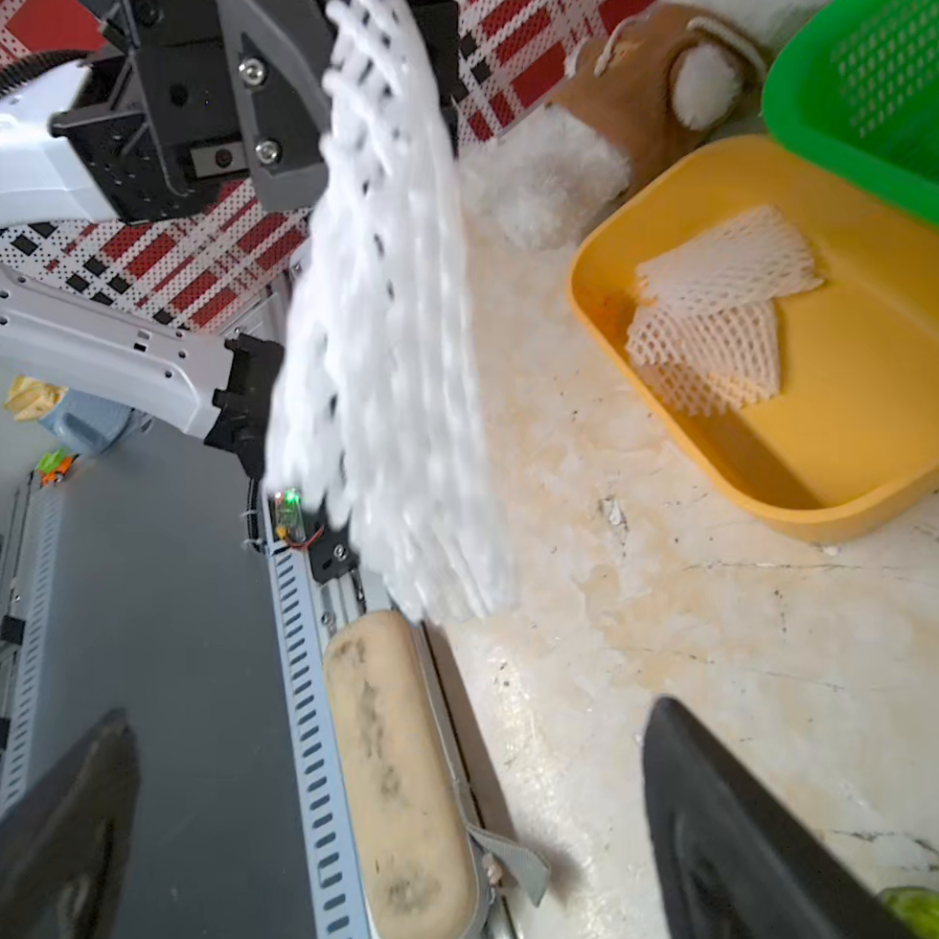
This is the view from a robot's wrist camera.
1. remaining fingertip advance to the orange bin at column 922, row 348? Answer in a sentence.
Only counting the approach direction, the orange bin at column 922, row 348 is forward of the fingertip plane by 0.277 metres.
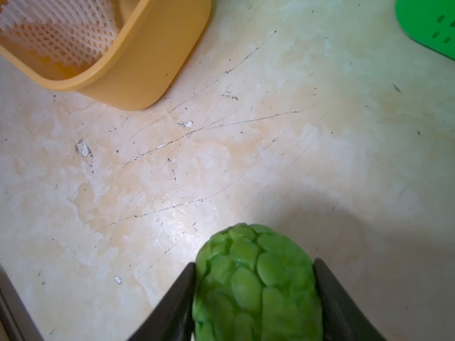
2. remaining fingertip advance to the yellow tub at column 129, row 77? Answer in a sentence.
Only counting the approach direction, the yellow tub at column 129, row 77 is forward of the fingertip plane by 0.090 metres.
